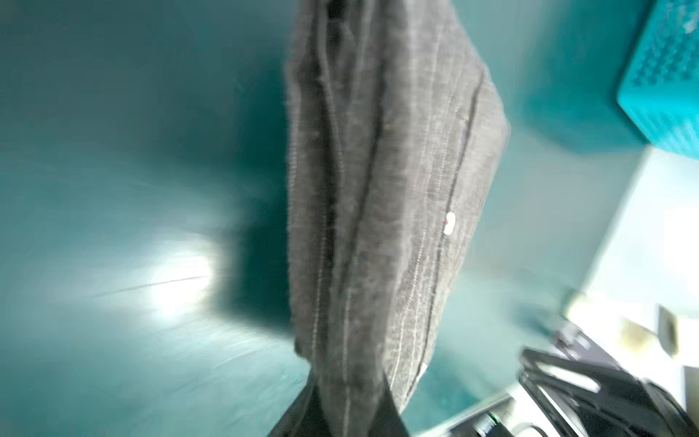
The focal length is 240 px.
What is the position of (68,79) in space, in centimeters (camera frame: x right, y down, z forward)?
(-11.2, -5.0, 9.8)

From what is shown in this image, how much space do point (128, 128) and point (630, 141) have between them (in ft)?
2.156

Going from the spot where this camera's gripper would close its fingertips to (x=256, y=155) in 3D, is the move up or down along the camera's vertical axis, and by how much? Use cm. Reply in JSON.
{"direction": "up", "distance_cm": 8.2}

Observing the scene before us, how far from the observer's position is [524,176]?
0.924 feet

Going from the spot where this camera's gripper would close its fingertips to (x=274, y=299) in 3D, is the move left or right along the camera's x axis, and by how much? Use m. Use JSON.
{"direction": "left", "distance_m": 0.050}

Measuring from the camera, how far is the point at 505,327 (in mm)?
385

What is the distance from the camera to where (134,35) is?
104 mm

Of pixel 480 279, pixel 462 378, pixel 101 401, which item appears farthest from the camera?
pixel 462 378

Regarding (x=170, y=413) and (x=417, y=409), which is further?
(x=417, y=409)

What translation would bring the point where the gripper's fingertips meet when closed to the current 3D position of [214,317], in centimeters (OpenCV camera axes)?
(-8.3, 1.2, 6.2)

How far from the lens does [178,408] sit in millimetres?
163

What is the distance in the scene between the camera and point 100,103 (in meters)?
0.105

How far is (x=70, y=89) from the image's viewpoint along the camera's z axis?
0.326 ft

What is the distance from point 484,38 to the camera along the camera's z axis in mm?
192

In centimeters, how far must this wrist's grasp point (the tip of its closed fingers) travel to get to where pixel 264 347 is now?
11.4

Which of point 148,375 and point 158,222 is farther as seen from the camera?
point 148,375

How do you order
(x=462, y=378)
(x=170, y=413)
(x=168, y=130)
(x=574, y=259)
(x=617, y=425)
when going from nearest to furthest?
(x=168, y=130) → (x=170, y=413) → (x=617, y=425) → (x=462, y=378) → (x=574, y=259)

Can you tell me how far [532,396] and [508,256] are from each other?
0.144 m

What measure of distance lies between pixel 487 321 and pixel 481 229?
0.512ft

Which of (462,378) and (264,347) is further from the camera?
(462,378)

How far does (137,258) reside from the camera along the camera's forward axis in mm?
127

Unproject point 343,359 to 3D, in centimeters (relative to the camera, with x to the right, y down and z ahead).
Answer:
(-0.1, 4.4, 7.9)

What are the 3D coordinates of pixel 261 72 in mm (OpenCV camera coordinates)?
(-45, -70, 130)

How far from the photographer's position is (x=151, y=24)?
105 mm

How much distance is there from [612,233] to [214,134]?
2.409 ft

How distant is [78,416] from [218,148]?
16.0 cm

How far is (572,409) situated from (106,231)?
0.375 metres
